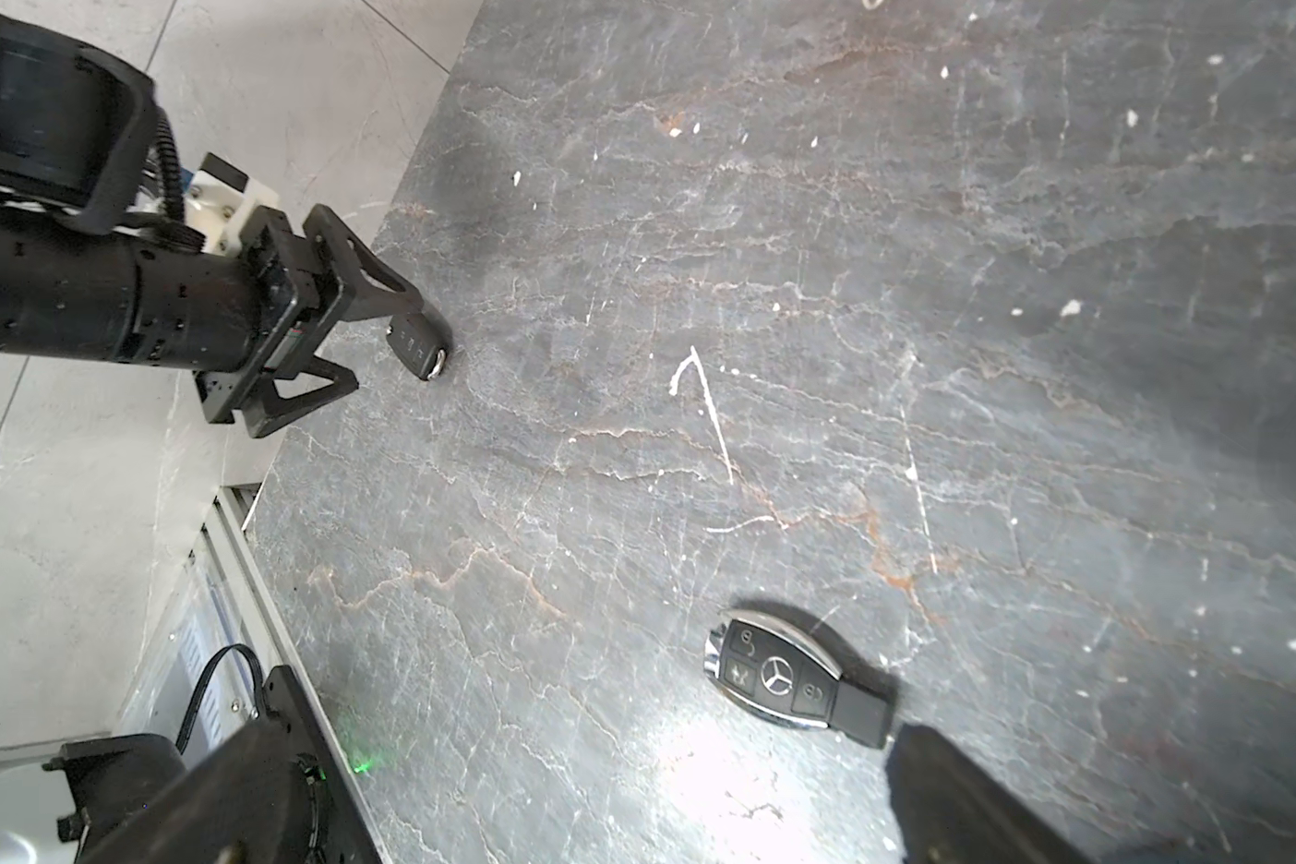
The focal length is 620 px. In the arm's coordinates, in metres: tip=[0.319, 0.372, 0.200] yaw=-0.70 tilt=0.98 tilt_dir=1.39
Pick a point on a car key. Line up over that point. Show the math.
Car key: pixel (767, 666)
Going straight down, the gripper lands at: (886, 682)
Gap right in the image ≈ -0.040 m
Gap up in the image ≈ 0.004 m
Image right, in the arm's axes = (cos(yaw), sin(yaw)) = (cos(-0.70), sin(-0.70)) = (0.765, -0.644)
Image up, in the arm's axes = (-sin(yaw), cos(yaw)) = (0.644, 0.765)
Move = gap right × image right + gap up × image up = -0.040 × (0.765, -0.644) + 0.004 × (0.644, 0.765) = (-0.028, 0.029) m
New position = tip + move = (0.319, 0.372) + (-0.028, 0.029) = (0.291, 0.401) m
Length of the move = √((-0.028)² + 0.029²) = 0.040 m
Lined up to begin with (within 0.02 m)? 0.040 ≥ 0.02, so no
